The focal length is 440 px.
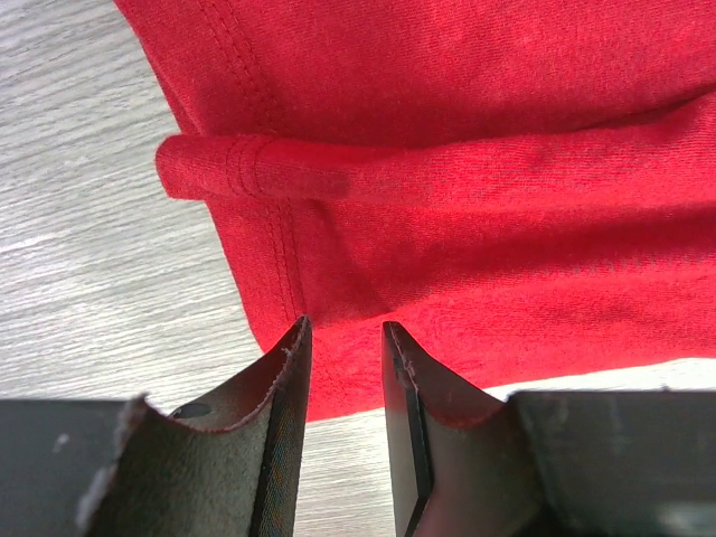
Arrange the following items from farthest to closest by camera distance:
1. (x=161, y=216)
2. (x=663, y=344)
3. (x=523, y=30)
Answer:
(x=663, y=344) → (x=161, y=216) → (x=523, y=30)

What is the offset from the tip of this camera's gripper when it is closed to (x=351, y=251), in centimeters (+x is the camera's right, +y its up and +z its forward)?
(0.1, 2.5, 0.4)

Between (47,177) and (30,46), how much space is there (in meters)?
0.040

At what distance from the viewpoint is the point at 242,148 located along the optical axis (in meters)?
0.118

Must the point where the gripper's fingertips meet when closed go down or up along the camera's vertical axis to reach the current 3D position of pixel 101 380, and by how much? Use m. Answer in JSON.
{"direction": "down", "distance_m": 0.032}

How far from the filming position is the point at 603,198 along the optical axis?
0.132 metres

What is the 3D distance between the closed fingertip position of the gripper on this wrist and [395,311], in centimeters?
2.1

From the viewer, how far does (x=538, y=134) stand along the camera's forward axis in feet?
0.412

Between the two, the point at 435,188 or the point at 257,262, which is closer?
the point at 435,188

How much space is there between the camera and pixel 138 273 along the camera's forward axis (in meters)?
0.164

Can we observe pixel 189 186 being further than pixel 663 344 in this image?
No

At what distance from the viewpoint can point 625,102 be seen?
0.125m

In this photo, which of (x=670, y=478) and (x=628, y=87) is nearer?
(x=670, y=478)

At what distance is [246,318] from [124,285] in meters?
0.049

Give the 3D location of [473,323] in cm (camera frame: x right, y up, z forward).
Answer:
(4.4, -2.0, 16.9)

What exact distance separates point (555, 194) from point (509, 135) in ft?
0.073

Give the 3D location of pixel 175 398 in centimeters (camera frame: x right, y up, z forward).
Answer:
(-8.7, -6.0, 20.6)

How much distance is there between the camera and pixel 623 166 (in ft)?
0.403

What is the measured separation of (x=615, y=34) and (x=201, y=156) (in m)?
0.115

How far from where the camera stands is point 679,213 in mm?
139

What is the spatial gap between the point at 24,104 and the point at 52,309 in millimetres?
83

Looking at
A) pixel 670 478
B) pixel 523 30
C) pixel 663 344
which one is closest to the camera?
pixel 670 478

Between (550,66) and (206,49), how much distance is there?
0.310 ft

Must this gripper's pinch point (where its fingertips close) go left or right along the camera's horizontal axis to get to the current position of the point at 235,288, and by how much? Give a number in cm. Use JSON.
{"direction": "left", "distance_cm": 4.4}

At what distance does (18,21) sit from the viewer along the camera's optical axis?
0.117 m

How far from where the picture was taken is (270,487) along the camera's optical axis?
0.070m

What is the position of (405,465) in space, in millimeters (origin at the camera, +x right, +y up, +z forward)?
(9, -36, 81)
